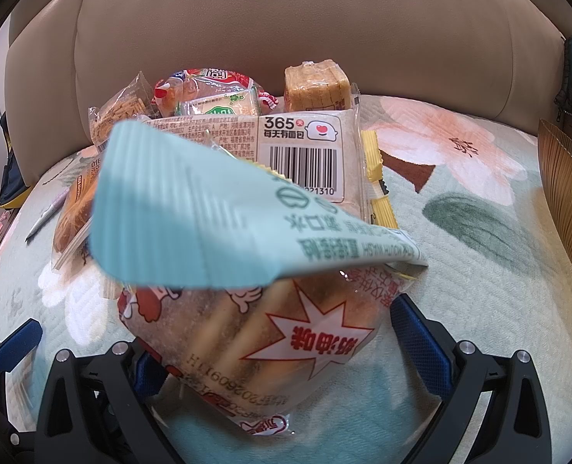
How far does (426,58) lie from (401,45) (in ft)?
0.143

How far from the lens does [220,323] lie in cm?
5.5

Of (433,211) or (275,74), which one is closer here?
(433,211)

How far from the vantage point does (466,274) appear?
0.110 m

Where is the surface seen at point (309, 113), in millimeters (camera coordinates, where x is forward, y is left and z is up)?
(89, -10, 49)

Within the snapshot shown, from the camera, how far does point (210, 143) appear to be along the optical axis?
0.281 feet

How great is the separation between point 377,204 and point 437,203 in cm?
5.6

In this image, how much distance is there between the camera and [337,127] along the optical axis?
8.9 cm

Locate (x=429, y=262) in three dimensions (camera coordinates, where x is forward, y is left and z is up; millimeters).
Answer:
(119, -83, -18)

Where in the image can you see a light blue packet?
(200, 209)

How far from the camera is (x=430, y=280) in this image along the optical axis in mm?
112

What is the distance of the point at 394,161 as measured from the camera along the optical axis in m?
0.181

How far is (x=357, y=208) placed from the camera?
9.0 cm

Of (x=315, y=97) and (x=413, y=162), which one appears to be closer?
(x=315, y=97)

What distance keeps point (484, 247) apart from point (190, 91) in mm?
251

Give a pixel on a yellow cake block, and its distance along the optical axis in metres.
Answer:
(316, 86), 0.124 metres

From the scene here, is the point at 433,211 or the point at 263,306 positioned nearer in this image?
the point at 263,306

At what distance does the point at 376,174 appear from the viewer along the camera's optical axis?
0.428ft

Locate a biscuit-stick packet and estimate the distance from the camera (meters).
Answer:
(254, 325), 0.055 meters

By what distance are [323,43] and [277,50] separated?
54mm
